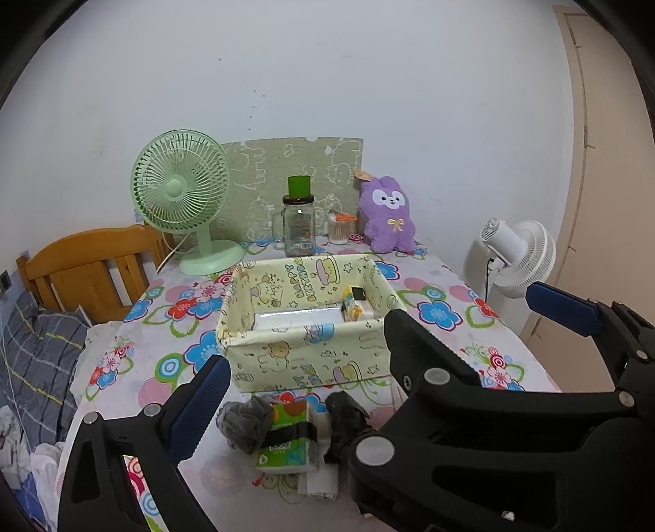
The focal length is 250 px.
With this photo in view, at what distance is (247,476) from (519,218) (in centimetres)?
117.7

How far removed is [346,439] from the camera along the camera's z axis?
19.1 cm

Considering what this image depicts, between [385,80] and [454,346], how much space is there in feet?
2.228

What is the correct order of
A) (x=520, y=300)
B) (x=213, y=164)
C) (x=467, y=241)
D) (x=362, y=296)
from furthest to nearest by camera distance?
(x=520, y=300) → (x=467, y=241) → (x=213, y=164) → (x=362, y=296)

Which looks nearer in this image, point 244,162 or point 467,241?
point 244,162

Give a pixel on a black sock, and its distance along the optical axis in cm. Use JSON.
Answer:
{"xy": [346, 421], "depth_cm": 19.7}

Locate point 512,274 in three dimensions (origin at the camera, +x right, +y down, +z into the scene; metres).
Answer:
(0.590, -0.037, 0.662)

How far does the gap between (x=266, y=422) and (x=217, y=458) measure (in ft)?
0.237

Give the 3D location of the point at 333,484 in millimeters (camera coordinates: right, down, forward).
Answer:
(3, 175, 172)

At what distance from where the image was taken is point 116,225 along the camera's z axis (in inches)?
21.96

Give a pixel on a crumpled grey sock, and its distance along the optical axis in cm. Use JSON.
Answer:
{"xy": [243, 423], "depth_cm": 19.5}

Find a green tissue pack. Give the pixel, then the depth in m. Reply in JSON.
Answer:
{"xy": [286, 438], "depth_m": 0.198}

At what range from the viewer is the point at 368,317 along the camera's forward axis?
0.312m

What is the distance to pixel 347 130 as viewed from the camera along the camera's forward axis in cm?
57.9

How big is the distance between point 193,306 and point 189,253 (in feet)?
0.717

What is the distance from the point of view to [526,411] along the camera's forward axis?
3.8cm

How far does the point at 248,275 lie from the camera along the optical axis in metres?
0.347

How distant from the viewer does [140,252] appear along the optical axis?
619 millimetres

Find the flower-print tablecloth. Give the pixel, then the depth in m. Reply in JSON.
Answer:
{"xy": [430, 310], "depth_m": 0.410}

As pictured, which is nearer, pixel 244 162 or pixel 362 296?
pixel 362 296

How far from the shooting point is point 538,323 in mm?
1012
